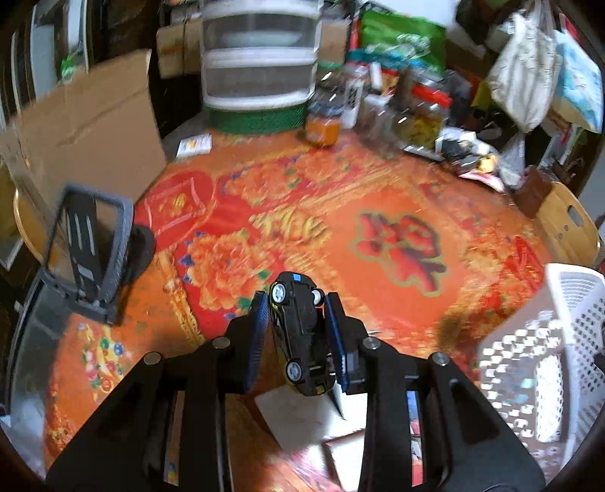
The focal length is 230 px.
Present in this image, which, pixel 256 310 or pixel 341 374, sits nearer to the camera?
pixel 341 374

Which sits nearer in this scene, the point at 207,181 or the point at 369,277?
the point at 369,277

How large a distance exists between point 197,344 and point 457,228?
1.251 ft

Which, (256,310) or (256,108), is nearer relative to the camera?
(256,310)

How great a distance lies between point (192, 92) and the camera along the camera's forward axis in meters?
0.778

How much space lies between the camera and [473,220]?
323mm

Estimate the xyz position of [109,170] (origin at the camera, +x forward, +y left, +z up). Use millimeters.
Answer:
(213, 233, 85)

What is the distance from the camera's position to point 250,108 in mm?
393

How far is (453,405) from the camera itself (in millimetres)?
42

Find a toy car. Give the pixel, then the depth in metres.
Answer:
(303, 333), 0.109 metres

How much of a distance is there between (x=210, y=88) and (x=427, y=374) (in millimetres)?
524

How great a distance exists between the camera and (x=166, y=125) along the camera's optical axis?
2.884 feet

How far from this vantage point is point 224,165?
355 millimetres

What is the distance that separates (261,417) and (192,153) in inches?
16.21

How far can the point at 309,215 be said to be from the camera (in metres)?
0.293

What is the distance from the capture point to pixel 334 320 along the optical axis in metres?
0.095

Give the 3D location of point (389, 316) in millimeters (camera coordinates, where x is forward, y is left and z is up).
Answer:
(210, -94, -78)

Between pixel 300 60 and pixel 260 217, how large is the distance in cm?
32.8
